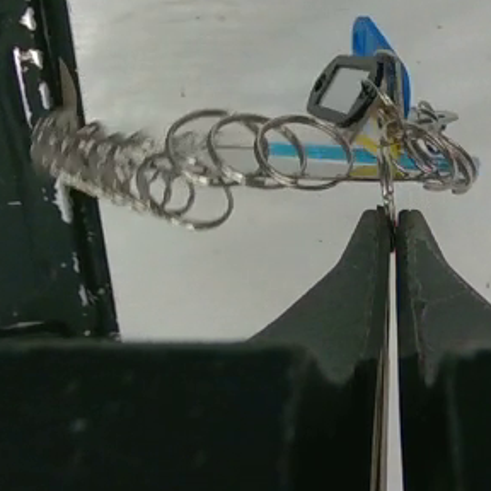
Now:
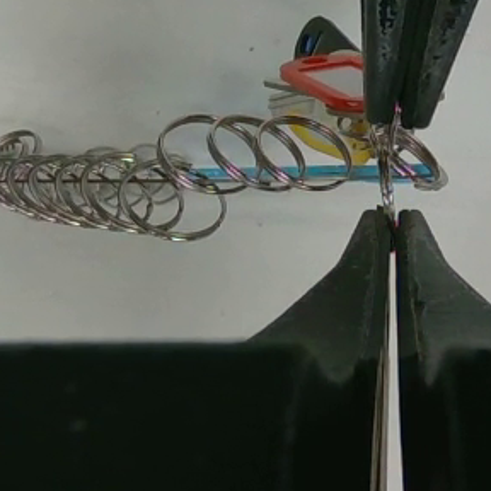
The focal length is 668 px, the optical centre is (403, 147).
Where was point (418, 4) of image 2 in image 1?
moved
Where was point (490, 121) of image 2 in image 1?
out of view
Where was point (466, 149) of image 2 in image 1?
out of view
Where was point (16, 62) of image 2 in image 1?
out of view
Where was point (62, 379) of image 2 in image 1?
on the gripper
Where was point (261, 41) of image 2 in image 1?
out of view
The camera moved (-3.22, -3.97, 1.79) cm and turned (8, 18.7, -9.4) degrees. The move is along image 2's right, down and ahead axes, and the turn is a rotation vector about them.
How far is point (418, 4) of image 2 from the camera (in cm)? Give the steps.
Same point in image 1: it moved, so can't triangulate
Estimated depth ≈ 10.2 cm
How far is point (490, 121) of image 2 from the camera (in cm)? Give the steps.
Same point in image 1: out of view, so can't triangulate
Estimated depth ≈ 37.3 cm
